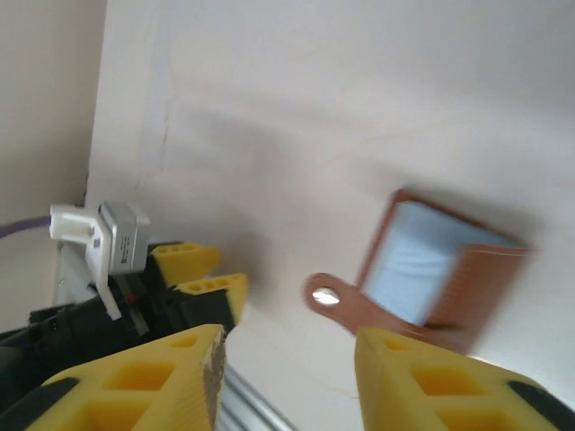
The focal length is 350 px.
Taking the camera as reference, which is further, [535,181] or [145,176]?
[145,176]

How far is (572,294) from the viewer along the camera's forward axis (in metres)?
0.181

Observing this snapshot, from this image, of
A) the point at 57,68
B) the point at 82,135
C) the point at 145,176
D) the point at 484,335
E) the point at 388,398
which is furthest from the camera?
the point at 82,135

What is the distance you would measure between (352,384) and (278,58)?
27.0 centimetres

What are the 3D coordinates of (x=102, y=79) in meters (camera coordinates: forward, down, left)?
(0.514, -0.200, 0.269)

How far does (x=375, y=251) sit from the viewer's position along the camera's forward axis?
0.250m

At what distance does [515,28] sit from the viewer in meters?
0.192

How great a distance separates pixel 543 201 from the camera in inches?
7.37

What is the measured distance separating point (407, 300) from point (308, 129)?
14.9cm

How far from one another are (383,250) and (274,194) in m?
0.110

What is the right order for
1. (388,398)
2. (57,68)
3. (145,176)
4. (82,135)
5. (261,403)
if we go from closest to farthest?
(388,398), (261,403), (145,176), (57,68), (82,135)

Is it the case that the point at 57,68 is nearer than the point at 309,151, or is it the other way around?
the point at 309,151

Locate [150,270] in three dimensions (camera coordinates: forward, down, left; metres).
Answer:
(0.308, 0.048, 0.118)

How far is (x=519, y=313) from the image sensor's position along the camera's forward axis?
7.72 inches

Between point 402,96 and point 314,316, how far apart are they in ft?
0.584

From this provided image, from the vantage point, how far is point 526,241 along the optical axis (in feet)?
0.632

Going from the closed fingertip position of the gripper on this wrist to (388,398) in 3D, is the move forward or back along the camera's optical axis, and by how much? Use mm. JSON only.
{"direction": "back", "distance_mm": 27}

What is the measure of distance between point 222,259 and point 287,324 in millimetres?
98

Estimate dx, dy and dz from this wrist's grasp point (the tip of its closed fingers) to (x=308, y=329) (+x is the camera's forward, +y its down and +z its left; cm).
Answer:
(19.7, 6.0, -1.7)

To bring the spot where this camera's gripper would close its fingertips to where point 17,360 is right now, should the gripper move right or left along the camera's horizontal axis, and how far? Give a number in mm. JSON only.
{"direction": "left", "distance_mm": 149}

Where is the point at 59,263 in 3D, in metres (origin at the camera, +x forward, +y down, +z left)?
(0.635, 0.087, 0.411)

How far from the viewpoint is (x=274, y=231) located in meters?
0.310

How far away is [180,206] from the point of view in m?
0.401

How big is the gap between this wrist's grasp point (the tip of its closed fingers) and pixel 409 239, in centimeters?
15.6

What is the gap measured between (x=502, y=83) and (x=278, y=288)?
0.720 ft

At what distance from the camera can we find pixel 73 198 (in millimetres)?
605

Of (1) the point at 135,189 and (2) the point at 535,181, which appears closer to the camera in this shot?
(2) the point at 535,181
